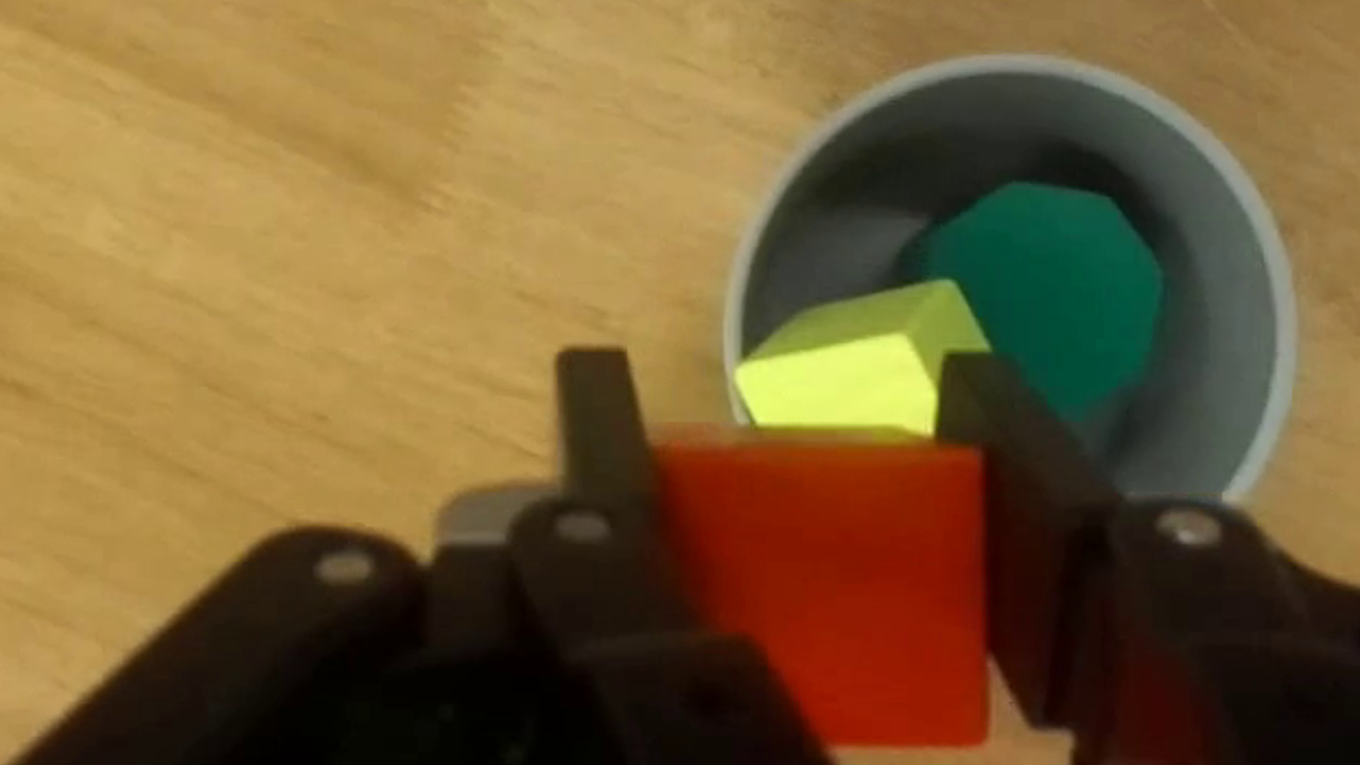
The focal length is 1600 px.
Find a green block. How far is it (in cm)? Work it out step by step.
Pixel: (1046, 289)
Endpoints: (972, 204), (1147, 362)
Size in pixels = sqrt((1147 - 972)^2 + (362 - 204)^2) = 236 px
Physical size: about 3.8 cm
Distance from the camera = focal length * physical size / size in pixels = 1600 * 3.8 / 236 = 25.8 cm
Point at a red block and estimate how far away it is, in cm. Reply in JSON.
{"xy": [827, 597], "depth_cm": 14.9}
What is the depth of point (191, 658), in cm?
10.8
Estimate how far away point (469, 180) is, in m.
0.32
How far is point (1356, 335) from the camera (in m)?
0.30
